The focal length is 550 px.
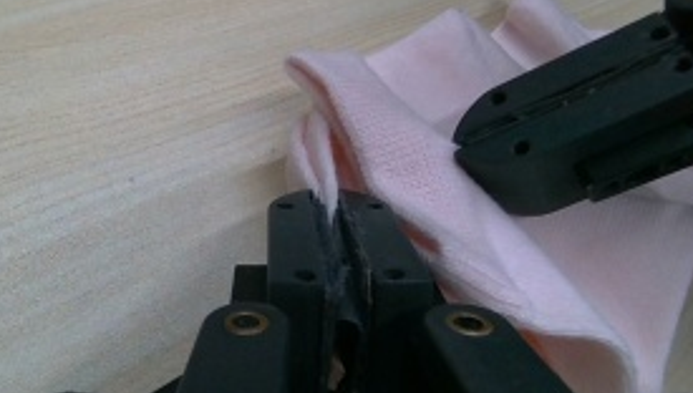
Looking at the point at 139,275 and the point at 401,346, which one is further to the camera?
the point at 139,275

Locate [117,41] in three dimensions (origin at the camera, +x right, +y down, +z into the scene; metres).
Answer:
(-0.056, -0.038, 0.129)

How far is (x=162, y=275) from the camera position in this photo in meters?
0.101

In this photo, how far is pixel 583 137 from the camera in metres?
0.095

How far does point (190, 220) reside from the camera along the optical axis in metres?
0.109

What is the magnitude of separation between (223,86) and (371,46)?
0.172 feet

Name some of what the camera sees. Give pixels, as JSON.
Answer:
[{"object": "sock", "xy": [553, 250]}]

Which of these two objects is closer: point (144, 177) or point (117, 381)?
point (117, 381)

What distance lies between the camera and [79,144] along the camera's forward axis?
109 millimetres

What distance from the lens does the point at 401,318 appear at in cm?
6.4

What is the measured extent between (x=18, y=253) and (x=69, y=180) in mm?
18

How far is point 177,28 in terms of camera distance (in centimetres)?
13.9

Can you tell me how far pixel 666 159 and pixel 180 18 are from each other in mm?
113

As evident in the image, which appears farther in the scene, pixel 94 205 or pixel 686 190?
pixel 686 190

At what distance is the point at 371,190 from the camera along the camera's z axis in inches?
3.77

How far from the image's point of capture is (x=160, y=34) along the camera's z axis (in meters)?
0.135

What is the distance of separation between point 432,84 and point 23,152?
3.98 inches

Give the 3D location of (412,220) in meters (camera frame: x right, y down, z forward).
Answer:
(0.010, 0.004, 0.092)
